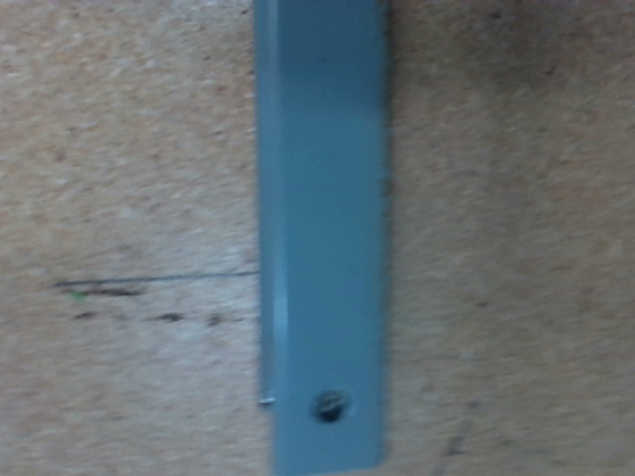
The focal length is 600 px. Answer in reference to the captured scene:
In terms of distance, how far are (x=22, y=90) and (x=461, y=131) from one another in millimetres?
128

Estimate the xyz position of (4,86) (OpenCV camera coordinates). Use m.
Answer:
(-0.092, -0.043, 0.174)

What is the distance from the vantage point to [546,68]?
0.606 feet

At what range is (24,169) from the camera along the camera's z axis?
17.6 cm

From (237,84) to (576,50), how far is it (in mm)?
103

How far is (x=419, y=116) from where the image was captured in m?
0.183

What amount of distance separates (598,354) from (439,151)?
0.269ft

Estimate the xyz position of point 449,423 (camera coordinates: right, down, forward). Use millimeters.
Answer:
(39, 59, 192)

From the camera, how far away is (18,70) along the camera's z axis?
17.4cm

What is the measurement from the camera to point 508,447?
0.637 ft

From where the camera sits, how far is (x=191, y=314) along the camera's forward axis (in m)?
0.183

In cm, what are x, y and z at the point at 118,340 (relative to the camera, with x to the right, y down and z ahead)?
(-6.2, 3.1, 18.2)

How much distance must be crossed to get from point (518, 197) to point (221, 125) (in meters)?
0.093

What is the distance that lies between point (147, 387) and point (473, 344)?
3.96 inches

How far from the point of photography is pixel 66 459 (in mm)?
184

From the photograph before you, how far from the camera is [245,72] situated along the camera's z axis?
17.9 cm

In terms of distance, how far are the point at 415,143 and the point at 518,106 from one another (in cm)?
3.3

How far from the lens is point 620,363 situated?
0.195 metres
